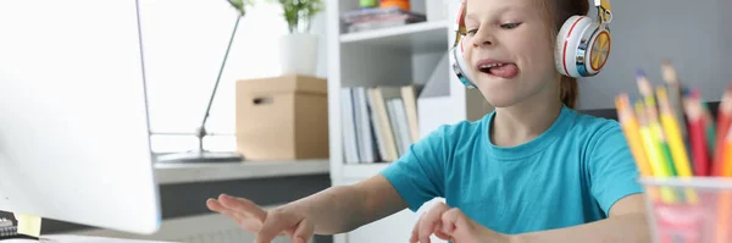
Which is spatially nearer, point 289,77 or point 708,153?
point 708,153

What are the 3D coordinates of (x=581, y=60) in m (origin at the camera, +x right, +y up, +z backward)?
(0.30, 0.08, -0.90)

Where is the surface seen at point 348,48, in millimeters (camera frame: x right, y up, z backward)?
(-57, 236, -2113)

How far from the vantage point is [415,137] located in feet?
6.37

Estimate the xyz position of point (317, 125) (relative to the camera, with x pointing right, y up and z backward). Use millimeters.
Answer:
(-161, -12, -2188)

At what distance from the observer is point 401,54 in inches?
91.7

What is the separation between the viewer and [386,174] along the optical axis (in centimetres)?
111

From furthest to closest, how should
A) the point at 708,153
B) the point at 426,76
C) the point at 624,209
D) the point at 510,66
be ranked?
the point at 426,76 > the point at 510,66 > the point at 624,209 > the point at 708,153

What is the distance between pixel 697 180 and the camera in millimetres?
311

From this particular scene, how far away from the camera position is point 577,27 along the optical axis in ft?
2.99

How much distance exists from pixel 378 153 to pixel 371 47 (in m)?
0.37

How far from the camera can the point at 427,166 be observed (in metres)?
1.12

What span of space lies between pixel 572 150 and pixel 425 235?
39 cm

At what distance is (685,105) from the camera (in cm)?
34

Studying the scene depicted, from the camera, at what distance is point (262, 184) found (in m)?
2.13

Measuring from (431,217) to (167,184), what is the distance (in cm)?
128

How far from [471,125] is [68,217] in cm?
67

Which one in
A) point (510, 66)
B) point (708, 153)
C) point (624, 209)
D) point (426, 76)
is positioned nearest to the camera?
point (708, 153)

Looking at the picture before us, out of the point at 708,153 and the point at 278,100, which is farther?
the point at 278,100

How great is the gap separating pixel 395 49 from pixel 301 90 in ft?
1.22

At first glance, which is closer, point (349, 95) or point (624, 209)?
point (624, 209)

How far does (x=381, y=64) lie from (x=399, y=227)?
2.00 ft

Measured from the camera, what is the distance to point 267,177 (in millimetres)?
2094
